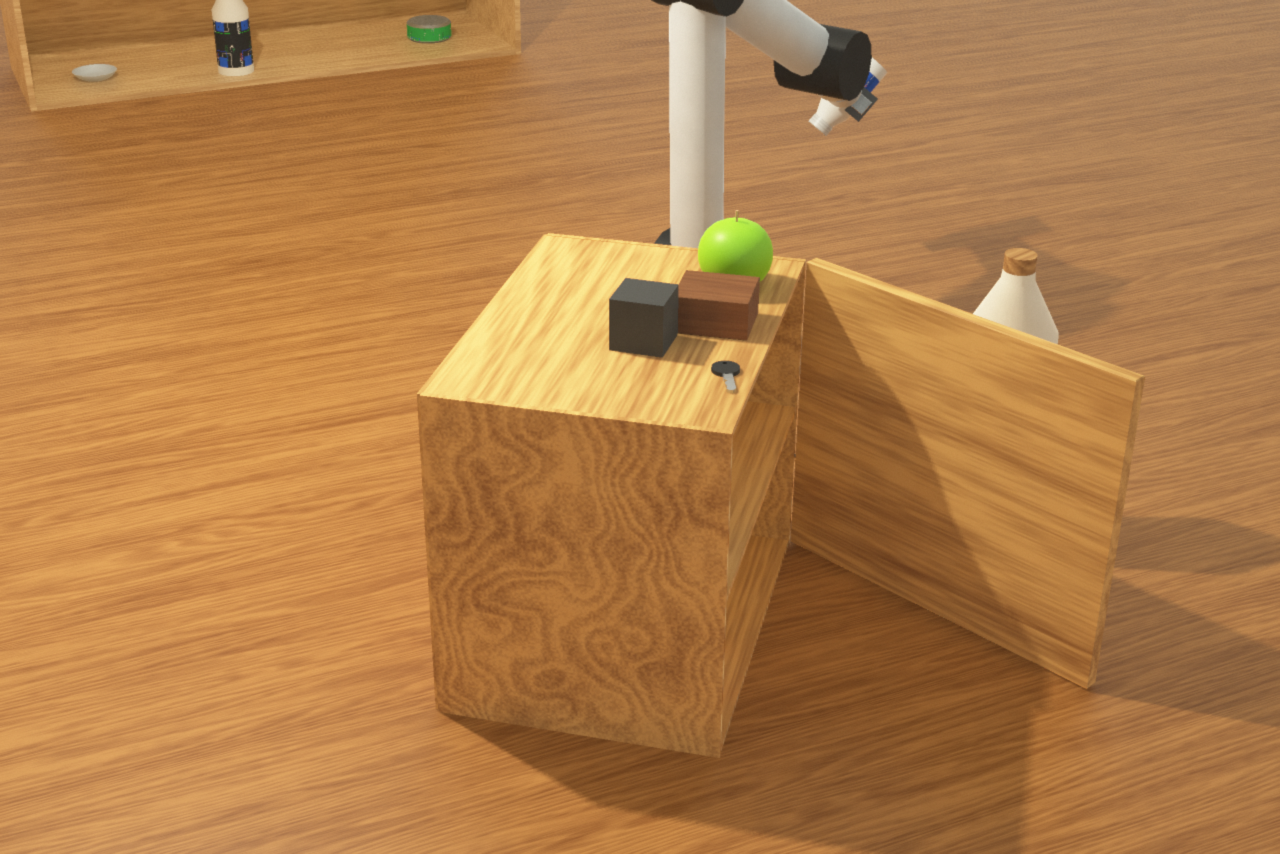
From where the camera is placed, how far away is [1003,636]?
5.179ft

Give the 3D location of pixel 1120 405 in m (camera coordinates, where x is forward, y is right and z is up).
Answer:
(1.403, 0.391, 0.018)

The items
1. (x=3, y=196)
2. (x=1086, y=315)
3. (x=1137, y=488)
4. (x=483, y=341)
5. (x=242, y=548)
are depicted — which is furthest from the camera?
(x=3, y=196)

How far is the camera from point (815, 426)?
5.451 ft

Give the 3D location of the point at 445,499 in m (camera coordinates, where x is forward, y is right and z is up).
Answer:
(1.391, -0.157, -0.059)

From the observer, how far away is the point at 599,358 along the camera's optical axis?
141.3cm

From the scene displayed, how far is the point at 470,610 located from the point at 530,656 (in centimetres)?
6.4

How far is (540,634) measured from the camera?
1431 millimetres

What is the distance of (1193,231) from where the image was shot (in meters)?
2.503

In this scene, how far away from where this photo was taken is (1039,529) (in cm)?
150.6

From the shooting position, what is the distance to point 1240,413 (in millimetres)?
2002

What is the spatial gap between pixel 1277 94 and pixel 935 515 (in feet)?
6.110

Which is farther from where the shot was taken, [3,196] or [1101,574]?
[3,196]

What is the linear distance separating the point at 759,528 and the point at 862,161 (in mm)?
1169

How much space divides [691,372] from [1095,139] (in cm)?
169.2

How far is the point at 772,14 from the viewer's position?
1.888m

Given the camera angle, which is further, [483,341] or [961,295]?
[961,295]
